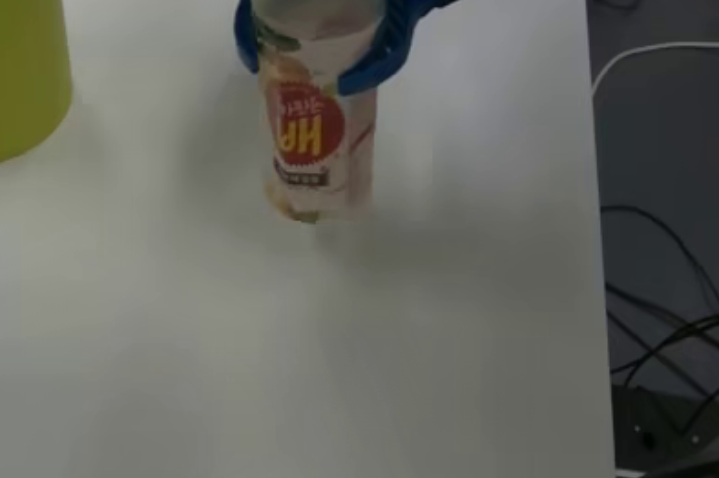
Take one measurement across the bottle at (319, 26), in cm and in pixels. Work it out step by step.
True span ≈ 5.6 cm
Opposite edges: (256, 26), (376, 26)
Span in pixels = 376 − 256 = 120 px
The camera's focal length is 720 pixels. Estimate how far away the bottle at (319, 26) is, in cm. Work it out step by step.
Depth = focal length × true span / span in pixels = 720 × 5.6 / 120 = 33.6 cm
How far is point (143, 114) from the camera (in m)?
0.558
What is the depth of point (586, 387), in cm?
44.4
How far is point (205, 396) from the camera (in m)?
0.437
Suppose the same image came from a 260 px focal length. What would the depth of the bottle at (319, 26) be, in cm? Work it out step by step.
Depth = focal length × true span / span in pixels = 260 × 5.6 / 120 = 12.1 cm
